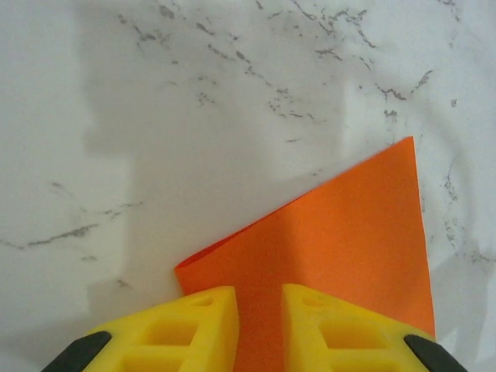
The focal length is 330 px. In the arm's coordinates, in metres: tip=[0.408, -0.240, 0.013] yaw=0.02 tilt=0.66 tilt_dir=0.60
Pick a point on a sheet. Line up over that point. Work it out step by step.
Sheet: at (347, 242)
Going straight down, the gripper lands at: (256, 300)
Error right in the image ≈ 0.036 m
Error up in the image ≈ 0.012 m
Image right, in the arm's axes = (cos(yaw), sin(yaw)) = (cos(0.02), sin(0.02)) = (1.000, 0.020)
Image up, in the arm's axes = (-sin(yaw), cos(yaw)) = (-0.020, 1.000)
Move = error right · image right + error up · image up = 0.036 · (1.000, 0.020) + 0.012 · (-0.020, 1.000) = (0.036, 0.013) m
Goal = tip + move = (0.408, -0.240) + (0.036, 0.013) = (0.444, -0.227) m
Length of the move = √(0.036² + 0.013²) = 0.038 m
Lined up to begin with (within 0.02 m)? 0.038 ≥ 0.02, so no
